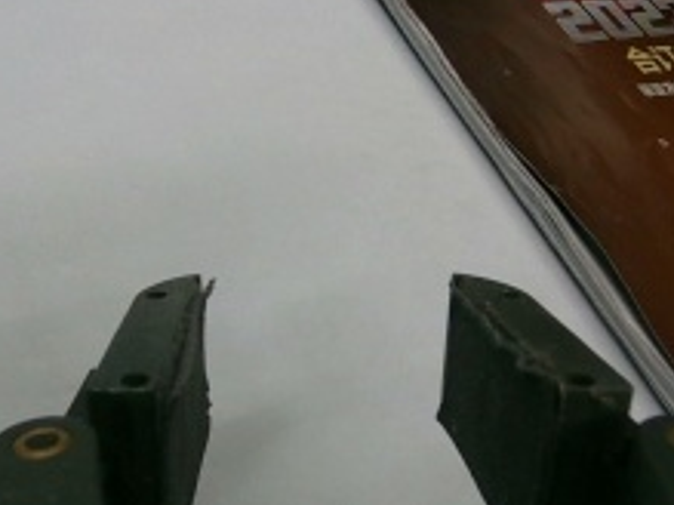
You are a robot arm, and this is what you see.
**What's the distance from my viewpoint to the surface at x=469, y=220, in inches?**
Approx. 8 in

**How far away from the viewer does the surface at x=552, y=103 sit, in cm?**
Approx. 23 cm

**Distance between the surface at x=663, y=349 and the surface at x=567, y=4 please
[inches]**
Approx. 6 in

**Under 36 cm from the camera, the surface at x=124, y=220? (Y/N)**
Y

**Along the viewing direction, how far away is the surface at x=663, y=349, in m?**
Approx. 0.18 m

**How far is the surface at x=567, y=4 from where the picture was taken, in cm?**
Approx. 27 cm

